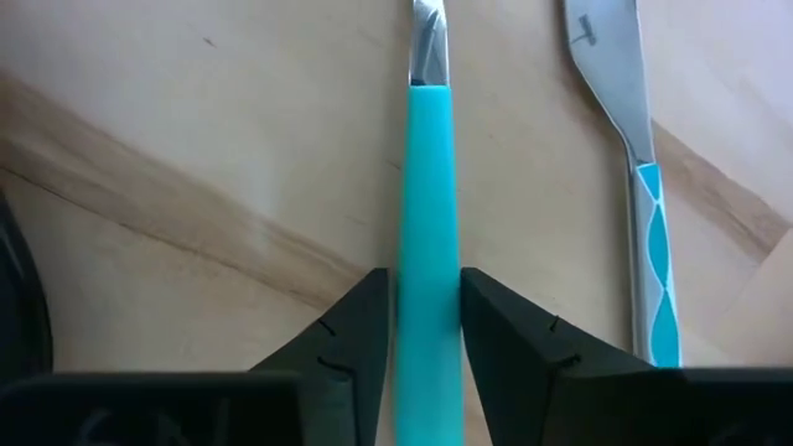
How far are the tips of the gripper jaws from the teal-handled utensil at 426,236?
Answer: About 1.6 cm from the teal-handled utensil at 426,236.
